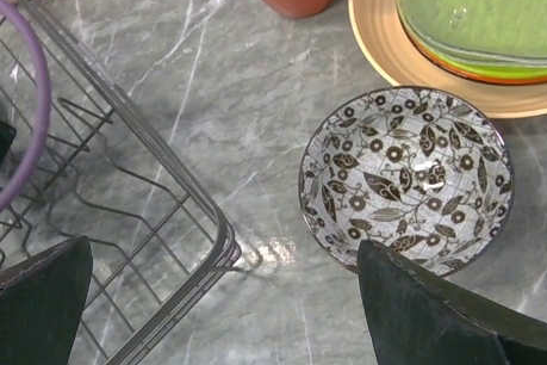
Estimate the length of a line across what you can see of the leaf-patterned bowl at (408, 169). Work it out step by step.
Real size ≈ 11.6 cm
Opposite edges: (299, 175), (511, 184)
Apparent size = sqrt((511 - 299)^2 + (184 - 175)^2) = 212 px
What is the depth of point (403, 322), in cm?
10.8
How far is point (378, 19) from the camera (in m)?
0.338
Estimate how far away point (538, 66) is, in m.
0.260
